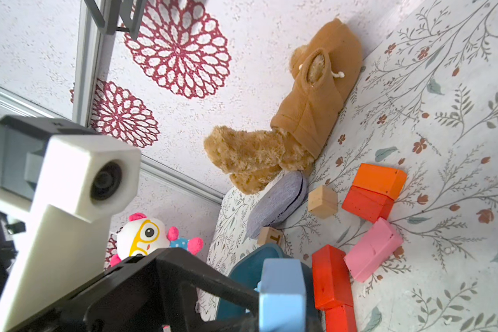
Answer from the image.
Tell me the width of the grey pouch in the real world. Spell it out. five centimetres
